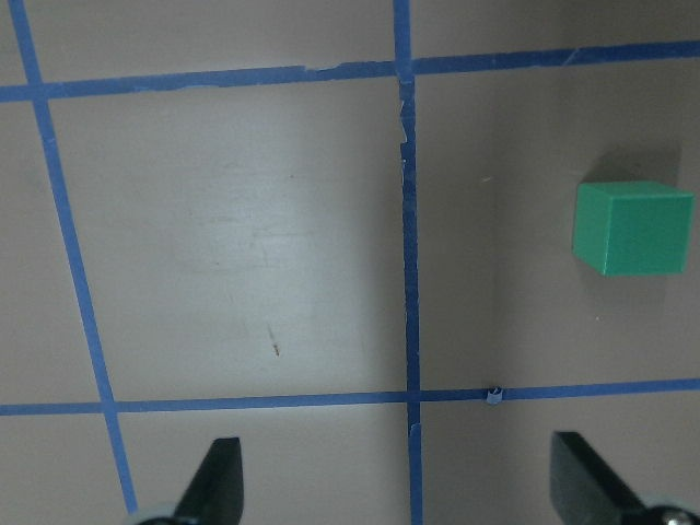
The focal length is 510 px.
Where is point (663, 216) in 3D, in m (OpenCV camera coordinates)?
(0.181, -0.028, 0.295)

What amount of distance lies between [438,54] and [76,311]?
315 millimetres

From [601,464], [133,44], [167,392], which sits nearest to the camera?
[601,464]

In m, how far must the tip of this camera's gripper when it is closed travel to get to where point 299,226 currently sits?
0.217

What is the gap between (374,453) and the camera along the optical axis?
1.351 feet

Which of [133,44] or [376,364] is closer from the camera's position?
[133,44]

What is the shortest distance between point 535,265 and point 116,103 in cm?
30.4

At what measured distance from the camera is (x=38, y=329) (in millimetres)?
384

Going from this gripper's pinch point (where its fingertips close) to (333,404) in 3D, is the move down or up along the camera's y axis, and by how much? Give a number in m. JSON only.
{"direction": "down", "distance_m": 0.052}

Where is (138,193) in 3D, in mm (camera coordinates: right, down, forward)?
(-148, -49, 350)

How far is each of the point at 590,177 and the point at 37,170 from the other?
374mm

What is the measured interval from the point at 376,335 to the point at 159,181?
18.9 centimetres

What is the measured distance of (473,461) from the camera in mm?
412

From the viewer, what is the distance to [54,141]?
0.340 metres

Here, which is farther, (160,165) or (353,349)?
(353,349)

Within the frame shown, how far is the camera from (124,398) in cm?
40.2

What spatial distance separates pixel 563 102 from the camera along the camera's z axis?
12.77 inches

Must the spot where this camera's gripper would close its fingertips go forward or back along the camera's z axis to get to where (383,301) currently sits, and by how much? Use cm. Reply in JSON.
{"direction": "forward", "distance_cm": 21.0}

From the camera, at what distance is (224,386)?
39.6 centimetres

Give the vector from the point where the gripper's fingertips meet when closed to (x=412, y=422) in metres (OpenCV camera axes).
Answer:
(0.035, 0.068, 0.242)

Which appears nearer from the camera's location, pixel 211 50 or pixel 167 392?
pixel 211 50

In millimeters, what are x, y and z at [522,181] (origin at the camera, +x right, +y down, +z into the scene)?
(114, -56, 340)

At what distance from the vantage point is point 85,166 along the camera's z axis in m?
0.345

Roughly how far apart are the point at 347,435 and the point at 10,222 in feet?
0.968

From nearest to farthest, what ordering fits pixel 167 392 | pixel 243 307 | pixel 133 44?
pixel 133 44
pixel 243 307
pixel 167 392

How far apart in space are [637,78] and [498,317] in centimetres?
18.1

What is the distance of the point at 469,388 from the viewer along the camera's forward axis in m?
0.391
